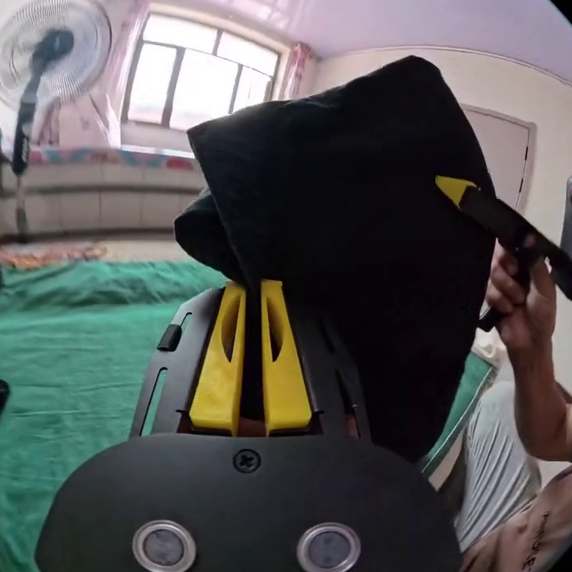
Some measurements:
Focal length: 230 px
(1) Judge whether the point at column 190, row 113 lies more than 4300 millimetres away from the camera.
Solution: no
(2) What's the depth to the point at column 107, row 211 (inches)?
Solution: 44.9 inches
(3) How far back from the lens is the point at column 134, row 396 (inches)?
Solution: 13.4 inches
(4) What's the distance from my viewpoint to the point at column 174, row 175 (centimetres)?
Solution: 128.5 centimetres
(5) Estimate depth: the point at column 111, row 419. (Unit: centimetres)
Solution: 28.2 centimetres
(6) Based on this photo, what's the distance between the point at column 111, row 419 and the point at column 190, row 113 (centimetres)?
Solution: 363.5 centimetres
